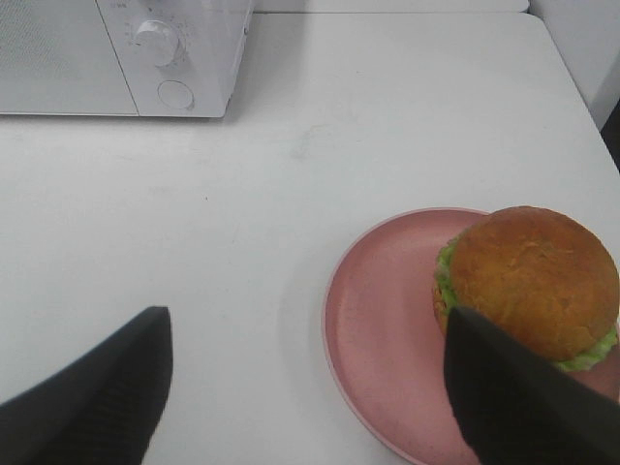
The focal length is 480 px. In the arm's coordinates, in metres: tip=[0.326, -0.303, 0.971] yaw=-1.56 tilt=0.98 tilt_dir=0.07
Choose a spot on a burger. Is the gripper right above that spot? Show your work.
Burger: at (532, 283)
Going straight down, the gripper lands: below the picture
Offset right in the picture ≈ 0.125 m
Offset up in the picture ≈ 0.091 m
Picture right, in the arm's axes = (cos(yaw), sin(yaw)) = (cos(-1.56), sin(-1.56)) = (0.011, -1.000)
Picture up, in the arm's axes = (-sin(yaw), cos(yaw)) = (1.000, 0.011)
Move = offset right × picture right + offset up × picture up = 0.125 × (0.011, -1.000) + 0.091 × (1.000, 0.011) = (0.092, -0.124) m
Goal = tip + move = (0.326, -0.303) + (0.092, -0.124) = (0.418, -0.427) m
Distance to move = √(0.092² + (-0.124)²) = 0.154 m
Lined up (within 0.02 m)? 0.154 ≥ 0.02, so no
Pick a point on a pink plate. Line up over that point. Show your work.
Pink plate: at (383, 321)
Going straight down, the gripper lands: below the picture
Offset right in the picture ≈ 0.041 m
Offset up in the picture ≈ 0.103 m
Picture right, in the arm's axes = (cos(yaw), sin(yaw)) = (cos(-1.56), sin(-1.56)) = (0.011, -1.000)
Picture up, in the arm's axes = (-sin(yaw), cos(yaw)) = (1.000, 0.011)
Move = offset right × picture right + offset up × picture up = 0.041 × (0.011, -1.000) + 0.103 × (1.000, 0.011) = (0.103, -0.040) m
Goal = tip + move = (0.326, -0.303) + (0.103, -0.040) = (0.429, -0.343) m
Distance to move = √(0.103² + (-0.040)²) = 0.110 m
Lined up already (within 0.02 m)? 0.110 ≥ 0.02, so no
